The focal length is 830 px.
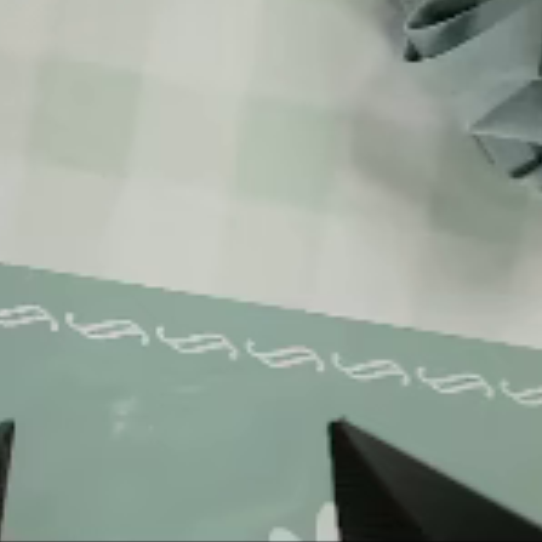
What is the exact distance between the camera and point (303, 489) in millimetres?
341

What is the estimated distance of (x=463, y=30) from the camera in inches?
12.86

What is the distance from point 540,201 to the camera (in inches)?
14.02

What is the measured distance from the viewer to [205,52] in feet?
1.060

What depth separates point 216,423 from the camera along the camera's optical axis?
0.332 meters

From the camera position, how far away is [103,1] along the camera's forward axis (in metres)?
0.313

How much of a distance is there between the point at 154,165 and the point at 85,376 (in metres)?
0.087

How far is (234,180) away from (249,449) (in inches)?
4.24

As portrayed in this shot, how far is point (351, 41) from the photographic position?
0.335 m

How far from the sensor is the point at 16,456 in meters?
0.315

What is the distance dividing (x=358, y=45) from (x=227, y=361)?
0.135 m

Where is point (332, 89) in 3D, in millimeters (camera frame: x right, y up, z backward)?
(24, 72, -335)

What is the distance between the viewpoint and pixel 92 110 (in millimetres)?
314

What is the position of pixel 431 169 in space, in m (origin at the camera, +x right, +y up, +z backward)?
(0.063, 0.041, -0.345)

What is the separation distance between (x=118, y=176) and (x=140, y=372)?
0.077m

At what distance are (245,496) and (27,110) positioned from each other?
17.5 cm

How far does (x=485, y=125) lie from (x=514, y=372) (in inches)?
4.00

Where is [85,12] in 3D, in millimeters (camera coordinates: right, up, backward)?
(-70, 98, -312)
